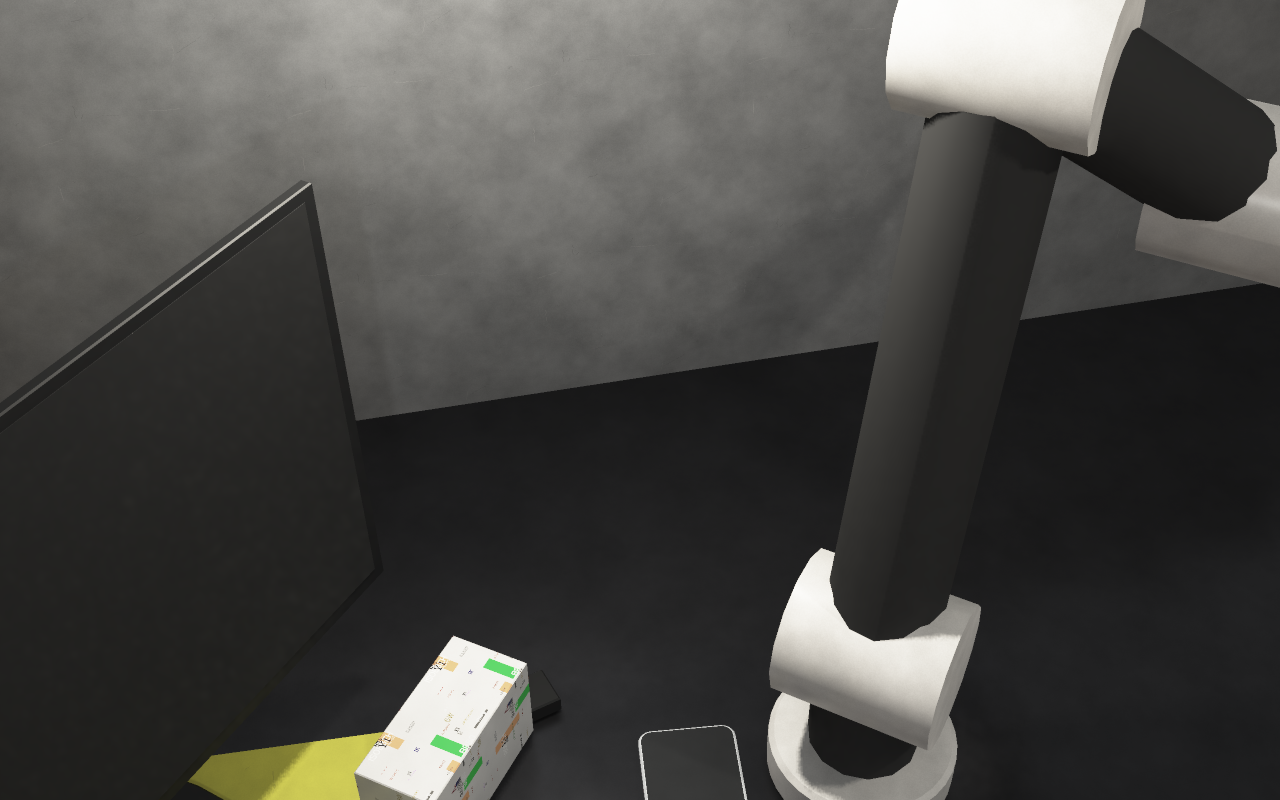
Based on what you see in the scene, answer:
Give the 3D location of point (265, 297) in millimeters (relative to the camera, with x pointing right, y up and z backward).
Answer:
(-219, 60, -852)

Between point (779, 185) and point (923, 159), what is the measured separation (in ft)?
1.592

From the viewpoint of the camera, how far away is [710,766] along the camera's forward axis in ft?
3.528

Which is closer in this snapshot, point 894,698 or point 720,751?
point 894,698

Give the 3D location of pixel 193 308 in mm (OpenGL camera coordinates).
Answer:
(-245, 50, -799)

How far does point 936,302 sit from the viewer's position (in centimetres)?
84.5

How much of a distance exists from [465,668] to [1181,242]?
1.852ft

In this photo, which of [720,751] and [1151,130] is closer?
[1151,130]

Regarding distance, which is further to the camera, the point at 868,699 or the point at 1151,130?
the point at 868,699

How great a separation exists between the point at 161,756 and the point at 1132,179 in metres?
0.680

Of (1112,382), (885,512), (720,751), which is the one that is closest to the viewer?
(885,512)

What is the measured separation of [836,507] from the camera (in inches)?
50.70

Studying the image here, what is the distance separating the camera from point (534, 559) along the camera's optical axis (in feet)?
4.083

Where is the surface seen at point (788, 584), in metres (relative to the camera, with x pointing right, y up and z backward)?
(0.124, -0.155, -1.220)

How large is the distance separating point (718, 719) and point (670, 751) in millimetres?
52

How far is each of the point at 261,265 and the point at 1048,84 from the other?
447mm

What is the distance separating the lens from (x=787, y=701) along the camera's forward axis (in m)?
1.086

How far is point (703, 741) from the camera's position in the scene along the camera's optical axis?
109.2 centimetres

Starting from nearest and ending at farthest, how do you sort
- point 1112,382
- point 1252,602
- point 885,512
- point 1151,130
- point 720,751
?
point 1151,130, point 885,512, point 720,751, point 1252,602, point 1112,382

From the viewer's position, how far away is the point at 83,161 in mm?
1151

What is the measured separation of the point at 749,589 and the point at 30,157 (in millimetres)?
670

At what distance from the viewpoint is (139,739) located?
0.881 meters

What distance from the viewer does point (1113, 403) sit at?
4.557 ft
